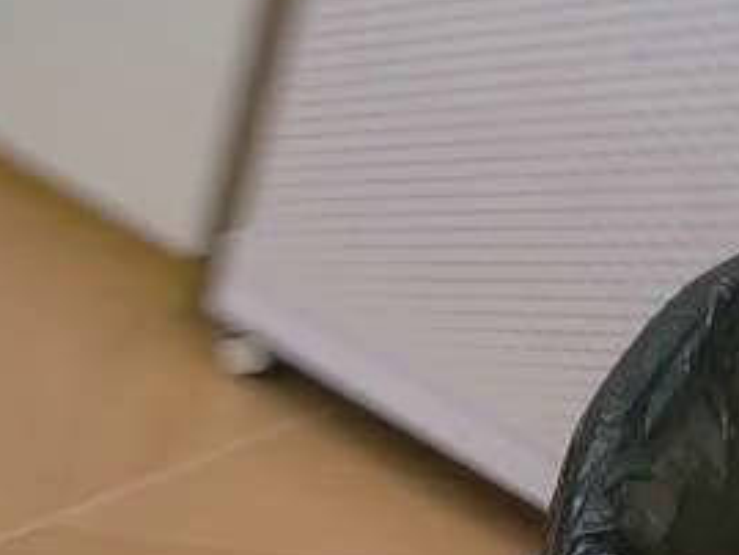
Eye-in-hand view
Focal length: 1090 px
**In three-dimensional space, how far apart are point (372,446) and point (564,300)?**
I'd say 0.273m.

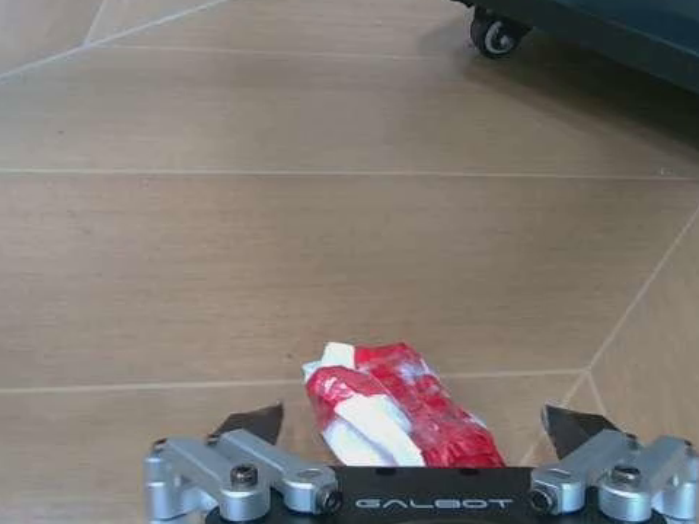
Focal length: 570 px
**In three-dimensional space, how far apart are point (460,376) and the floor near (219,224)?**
I'd say 0.148m.

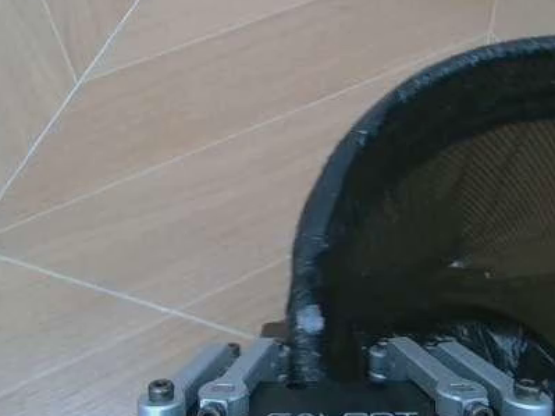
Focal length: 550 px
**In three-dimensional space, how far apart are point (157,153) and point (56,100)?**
I'd say 0.131m.

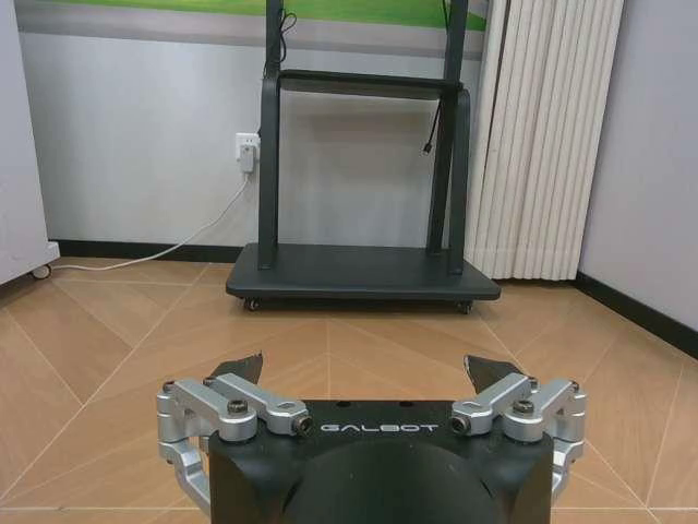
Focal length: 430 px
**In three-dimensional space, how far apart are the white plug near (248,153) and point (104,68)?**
I'd say 0.501m.

